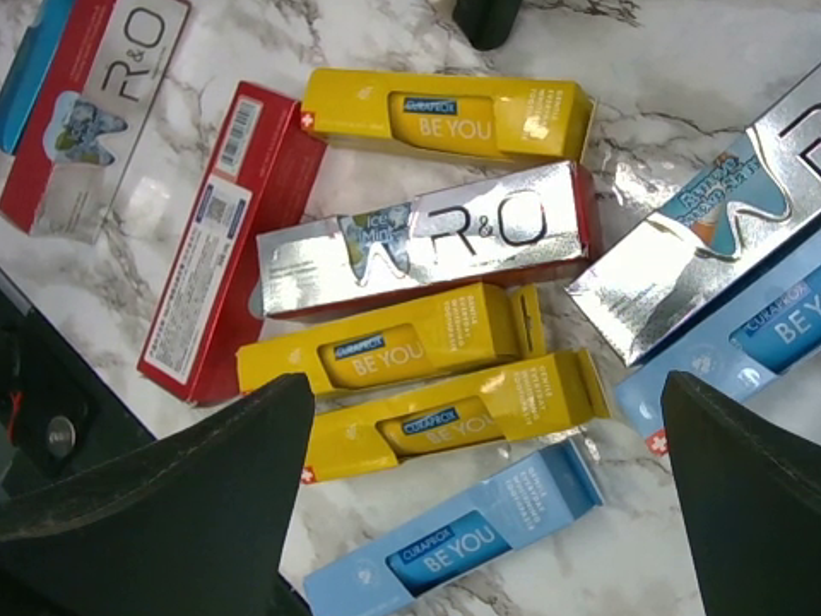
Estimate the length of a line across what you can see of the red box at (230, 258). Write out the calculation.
Physical span ≈ 18.4 cm
Endpoints: (181, 397), (288, 97)
Span in the image = √((288 - 181)² + (397 - 97)²) = 319 px
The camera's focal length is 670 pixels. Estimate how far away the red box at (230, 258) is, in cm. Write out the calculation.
Depth = focal length × physical span / span in the image = 670 × 18.4 / 319 = 38.6 cm
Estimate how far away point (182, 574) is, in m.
0.090
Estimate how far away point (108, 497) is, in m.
0.081
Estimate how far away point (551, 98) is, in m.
0.318
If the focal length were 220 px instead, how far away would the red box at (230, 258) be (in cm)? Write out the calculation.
Depth = focal length × physical span / span in the image = 220 × 18.4 / 319 = 12.7 cm
